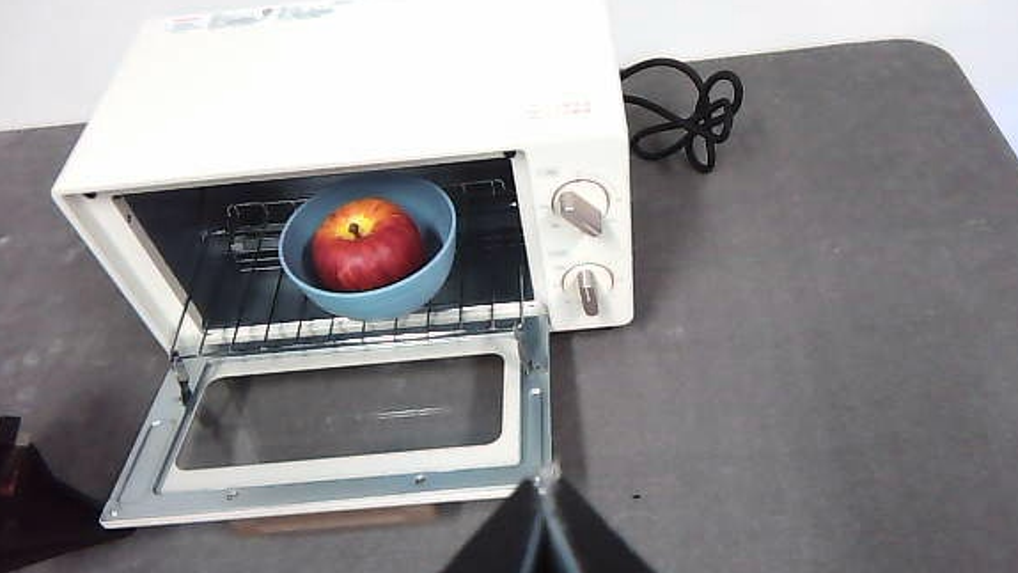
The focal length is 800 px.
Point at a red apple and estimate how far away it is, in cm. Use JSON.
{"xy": [366, 243], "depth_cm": 52.1}
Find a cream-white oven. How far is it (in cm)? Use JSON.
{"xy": [359, 70], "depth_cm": 54.3}
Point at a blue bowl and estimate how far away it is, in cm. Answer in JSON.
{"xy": [376, 291], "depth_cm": 50.5}
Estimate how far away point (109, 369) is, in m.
0.660
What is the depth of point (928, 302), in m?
0.635
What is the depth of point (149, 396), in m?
0.639
